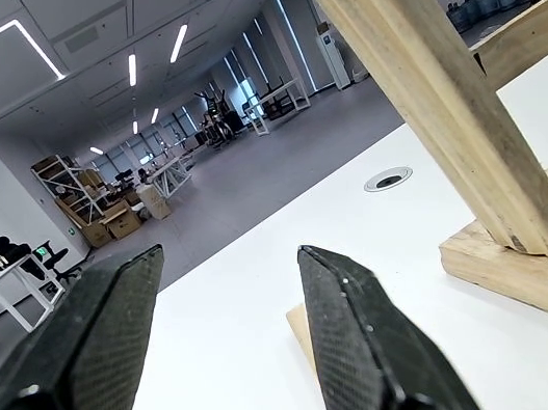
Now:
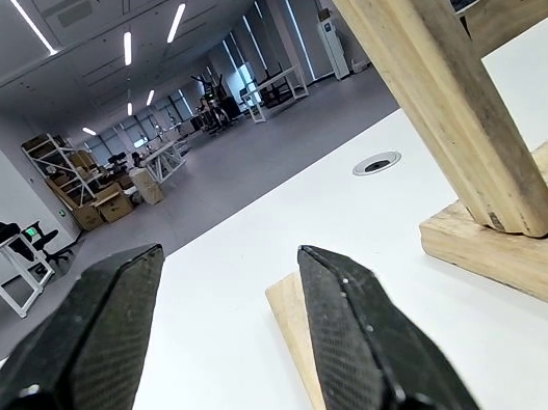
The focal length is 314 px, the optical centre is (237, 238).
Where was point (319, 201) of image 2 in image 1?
[333, 219]
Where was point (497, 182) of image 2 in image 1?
[518, 207]
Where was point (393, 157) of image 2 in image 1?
[404, 172]
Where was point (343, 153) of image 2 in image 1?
[353, 169]
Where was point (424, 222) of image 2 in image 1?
[444, 243]
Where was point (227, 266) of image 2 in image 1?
[245, 286]
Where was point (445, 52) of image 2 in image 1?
[462, 90]
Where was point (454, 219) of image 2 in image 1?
[474, 240]
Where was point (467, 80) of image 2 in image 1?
[484, 115]
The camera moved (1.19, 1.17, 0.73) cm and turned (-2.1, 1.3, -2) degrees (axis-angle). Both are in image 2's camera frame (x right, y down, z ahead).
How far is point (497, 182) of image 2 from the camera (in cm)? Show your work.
Same point in image 1: (518, 207)
Lens distortion: small
Without the rotation = (518, 207) rotated by (2.1, -1.3, 2) degrees = (508, 206)
Parallax in y = 206 − 182 = 24 px
Pixels from centre = 206 − 238 = -32 px
Depth = (focal length × move down − pixels from centre × move ahead) / parallax = (314 × 1.17 − (-32) × 0.73) / 24 = (367.38 − (-23.36)) / 24 = 390.74 / 24 = 16.3 cm
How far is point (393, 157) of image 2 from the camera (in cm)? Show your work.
Same point in image 1: (404, 172)
Lens distortion: small
Without the rotation = (404, 172) rotated by (2.1, -1.3, 2) degrees = (399, 166)
Parallax in y = 166 − 157 = 9 px, too small to triangulate
Depth ≈ 41.5 cm
